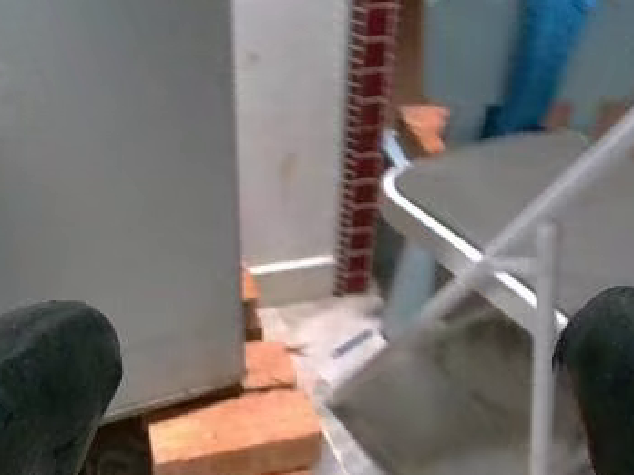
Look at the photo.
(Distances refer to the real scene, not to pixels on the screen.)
Straight-line distance, pixel (500, 80) to pixel (361, 335): 49.5 centimetres.
From where the picture was taken, pixel (545, 424) is about 77.8 centimetres away.
Comparing the chair at pixel (569, 208) with pixel (361, 335), the nearer to the camera is the chair at pixel (569, 208).
Straight-line distance, the chair at pixel (569, 208) to pixel (545, 424): 24.3 centimetres.
The z-distance from the camera to pixel (319, 377) is 120.7 centimetres.
Measured from the camera, the farther of pixel (214, 226) and pixel (405, 348) is pixel (405, 348).
